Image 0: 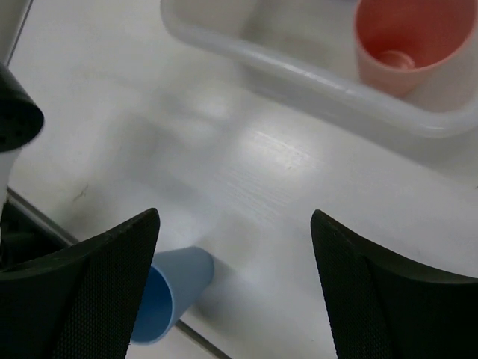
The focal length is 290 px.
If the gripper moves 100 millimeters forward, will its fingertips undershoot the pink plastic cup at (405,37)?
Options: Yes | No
Yes

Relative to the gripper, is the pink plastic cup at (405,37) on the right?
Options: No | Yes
Yes

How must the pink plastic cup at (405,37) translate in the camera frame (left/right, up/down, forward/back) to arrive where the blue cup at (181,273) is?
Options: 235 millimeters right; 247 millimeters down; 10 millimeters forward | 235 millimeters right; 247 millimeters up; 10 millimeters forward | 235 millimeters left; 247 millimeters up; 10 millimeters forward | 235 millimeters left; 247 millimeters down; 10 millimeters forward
235 millimeters left; 247 millimeters down; 10 millimeters forward

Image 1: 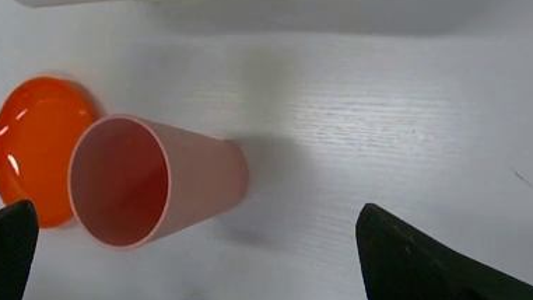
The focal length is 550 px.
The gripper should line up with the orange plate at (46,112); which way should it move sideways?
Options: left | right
left

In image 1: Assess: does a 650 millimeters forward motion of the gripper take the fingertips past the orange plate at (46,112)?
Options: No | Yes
Yes

